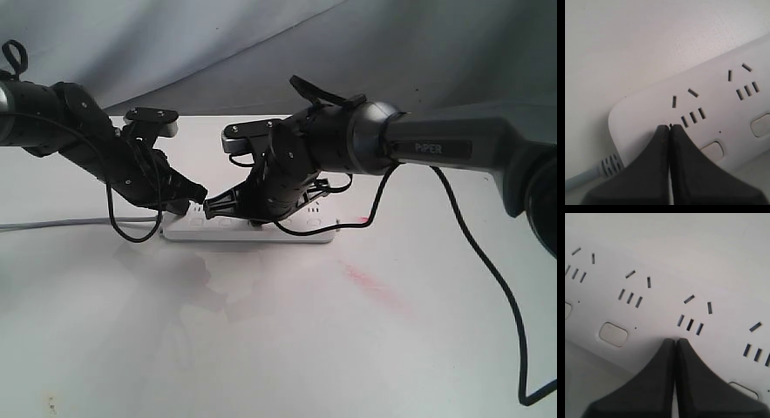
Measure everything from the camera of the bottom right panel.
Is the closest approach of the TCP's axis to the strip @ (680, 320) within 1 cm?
Nope.
